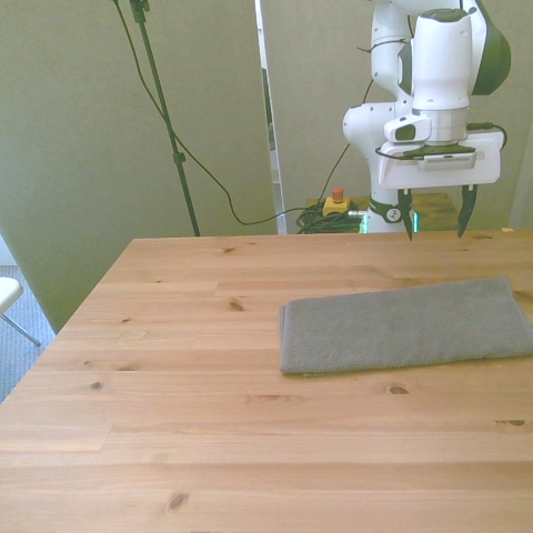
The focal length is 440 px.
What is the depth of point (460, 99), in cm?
63.6
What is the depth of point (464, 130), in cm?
66.0
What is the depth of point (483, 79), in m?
0.70
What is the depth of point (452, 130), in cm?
65.1
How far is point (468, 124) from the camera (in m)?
0.66
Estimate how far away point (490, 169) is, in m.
0.70
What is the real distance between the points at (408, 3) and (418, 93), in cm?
26.9
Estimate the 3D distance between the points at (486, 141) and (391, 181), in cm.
15.8
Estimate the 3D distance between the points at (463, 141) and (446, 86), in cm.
9.6
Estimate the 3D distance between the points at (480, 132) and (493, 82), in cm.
9.0
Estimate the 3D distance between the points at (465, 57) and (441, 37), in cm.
4.4
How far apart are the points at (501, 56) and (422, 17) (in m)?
0.15
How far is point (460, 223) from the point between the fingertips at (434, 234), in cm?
4.7
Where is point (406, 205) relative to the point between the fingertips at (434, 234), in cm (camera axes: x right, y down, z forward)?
-5.6, -4.6, -3.6
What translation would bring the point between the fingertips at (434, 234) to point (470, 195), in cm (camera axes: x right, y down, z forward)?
4.8, -6.2, -4.5
